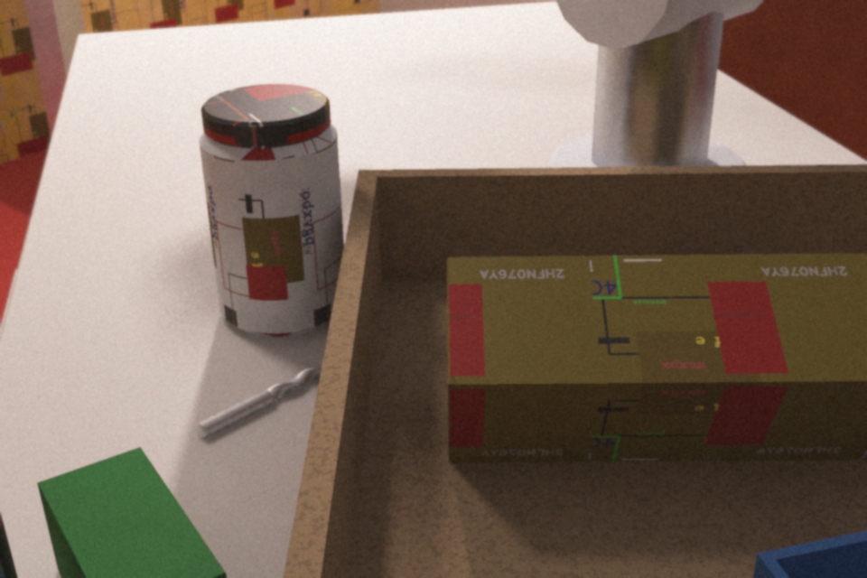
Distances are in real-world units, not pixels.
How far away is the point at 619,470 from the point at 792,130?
20.66 inches

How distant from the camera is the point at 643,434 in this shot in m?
0.490

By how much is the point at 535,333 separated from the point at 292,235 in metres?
0.178

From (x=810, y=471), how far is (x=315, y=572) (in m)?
0.267

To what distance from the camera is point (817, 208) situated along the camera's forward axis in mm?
651

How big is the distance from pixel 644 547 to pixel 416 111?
1.976 ft

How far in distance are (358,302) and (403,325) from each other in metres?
0.126

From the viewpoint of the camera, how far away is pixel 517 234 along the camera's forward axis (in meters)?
0.661

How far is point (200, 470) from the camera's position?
20.22 inches

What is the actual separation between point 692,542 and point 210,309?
331 millimetres

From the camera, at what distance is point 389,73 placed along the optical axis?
1.089 meters

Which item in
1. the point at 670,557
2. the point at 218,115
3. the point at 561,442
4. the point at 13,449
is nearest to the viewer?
the point at 670,557

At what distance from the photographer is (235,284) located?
1.995 ft

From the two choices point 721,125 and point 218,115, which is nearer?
point 218,115

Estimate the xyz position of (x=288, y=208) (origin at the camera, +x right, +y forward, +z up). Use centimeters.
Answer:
(-7.9, 58.1, 4.4)

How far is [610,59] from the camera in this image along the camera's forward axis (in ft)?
2.345

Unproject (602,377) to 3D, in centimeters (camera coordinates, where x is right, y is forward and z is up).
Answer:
(7.3, 45.7, -3.8)

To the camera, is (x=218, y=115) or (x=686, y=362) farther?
(x=218, y=115)

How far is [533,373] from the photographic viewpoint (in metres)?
0.459

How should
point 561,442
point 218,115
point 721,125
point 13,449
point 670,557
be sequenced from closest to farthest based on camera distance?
point 670,557 → point 561,442 → point 13,449 → point 218,115 → point 721,125

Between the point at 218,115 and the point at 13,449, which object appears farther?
the point at 218,115

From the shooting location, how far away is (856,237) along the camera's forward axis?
2.167ft

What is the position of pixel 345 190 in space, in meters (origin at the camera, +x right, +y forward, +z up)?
(-0.068, 0.819, 0.076)
